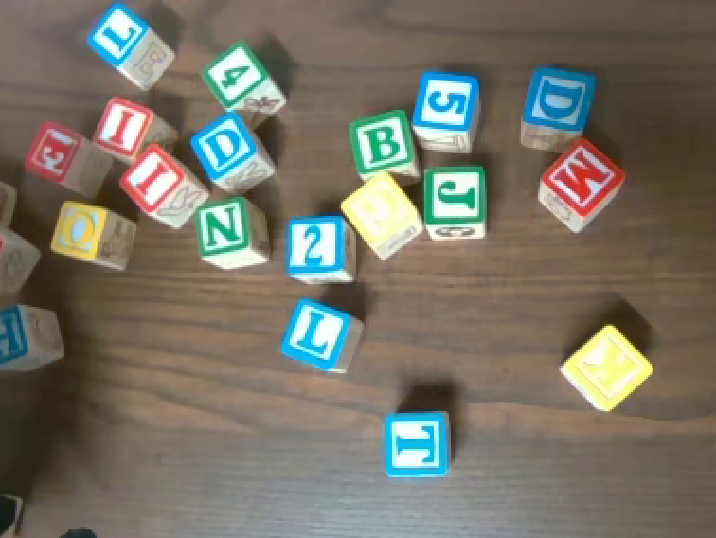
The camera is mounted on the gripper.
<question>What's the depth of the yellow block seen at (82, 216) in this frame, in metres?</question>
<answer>It's roughly 0.346 metres from the lens.</answer>
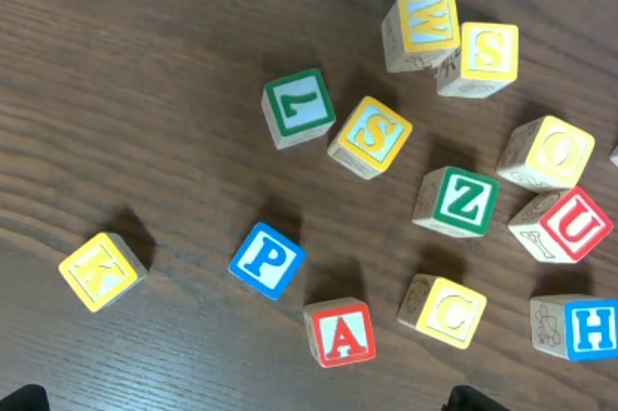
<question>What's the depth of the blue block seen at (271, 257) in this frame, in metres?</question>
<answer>It's roughly 0.245 metres from the lens.</answer>
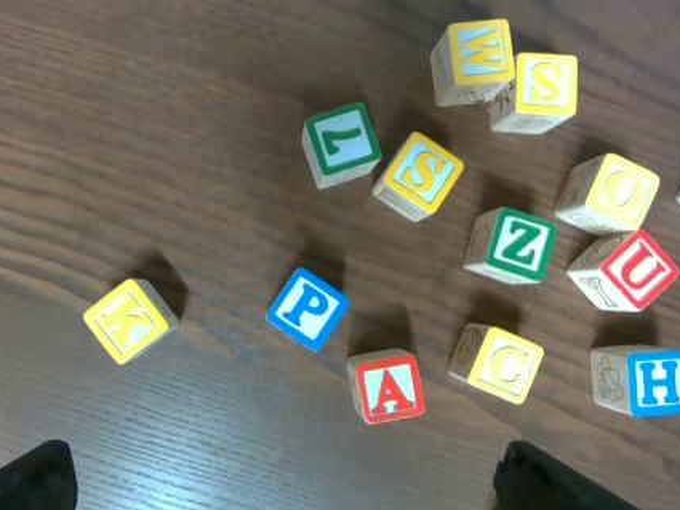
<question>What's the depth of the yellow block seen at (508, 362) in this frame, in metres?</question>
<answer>It's roughly 0.248 metres from the lens.</answer>
